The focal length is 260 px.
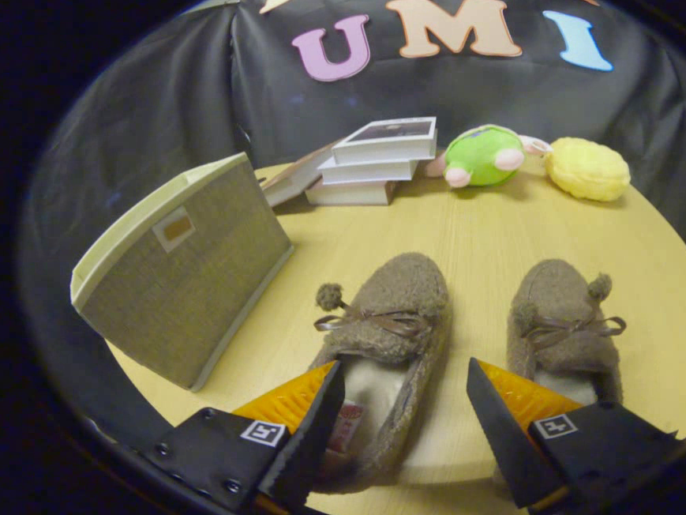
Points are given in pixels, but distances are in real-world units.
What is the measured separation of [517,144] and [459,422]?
419 mm

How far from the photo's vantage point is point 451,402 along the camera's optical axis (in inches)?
6.10

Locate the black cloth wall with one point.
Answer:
(156, 106)

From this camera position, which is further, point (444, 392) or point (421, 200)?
point (421, 200)

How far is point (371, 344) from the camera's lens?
0.15 m

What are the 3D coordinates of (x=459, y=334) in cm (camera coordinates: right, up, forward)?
(9.9, -7.9, 20.2)

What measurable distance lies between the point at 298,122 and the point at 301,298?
0.87 metres

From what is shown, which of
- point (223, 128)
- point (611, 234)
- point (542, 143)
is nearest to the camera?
point (611, 234)

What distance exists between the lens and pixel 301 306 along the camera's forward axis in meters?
0.29

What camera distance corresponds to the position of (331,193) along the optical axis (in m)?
0.44

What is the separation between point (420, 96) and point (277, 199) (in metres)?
0.59

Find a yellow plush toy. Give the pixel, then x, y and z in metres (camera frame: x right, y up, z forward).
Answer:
(589,169), at (0.381, 0.177, 0.252)

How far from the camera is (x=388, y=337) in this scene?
15.1 cm

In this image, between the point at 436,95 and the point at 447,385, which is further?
the point at 436,95

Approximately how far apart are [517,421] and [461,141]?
437 millimetres

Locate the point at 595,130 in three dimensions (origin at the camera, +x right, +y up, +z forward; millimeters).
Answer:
(664, 441, 370)

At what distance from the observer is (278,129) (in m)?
0.92

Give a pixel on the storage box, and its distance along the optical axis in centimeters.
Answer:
(188, 272), 23.3 centimeters

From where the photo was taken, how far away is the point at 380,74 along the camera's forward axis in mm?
620

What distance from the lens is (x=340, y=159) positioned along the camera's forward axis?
402 millimetres

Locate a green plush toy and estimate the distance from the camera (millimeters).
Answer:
(484, 157), 326 millimeters
